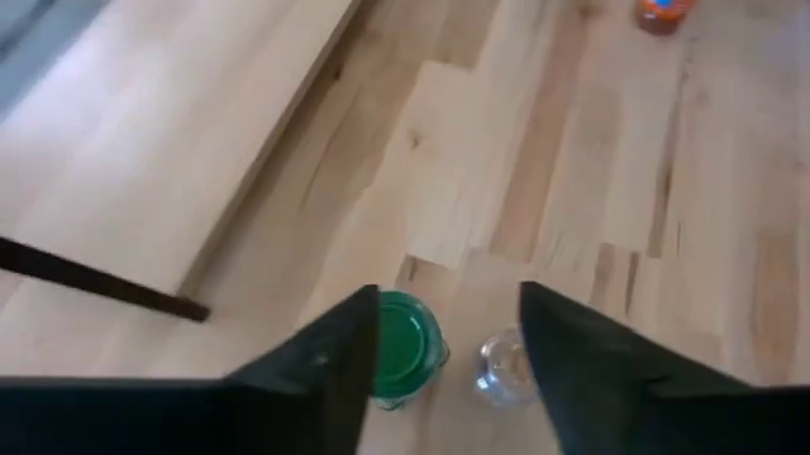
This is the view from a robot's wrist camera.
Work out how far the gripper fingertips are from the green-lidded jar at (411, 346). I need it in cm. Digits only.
6.8

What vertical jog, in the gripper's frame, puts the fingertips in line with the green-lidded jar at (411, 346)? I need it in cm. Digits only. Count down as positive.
4.8

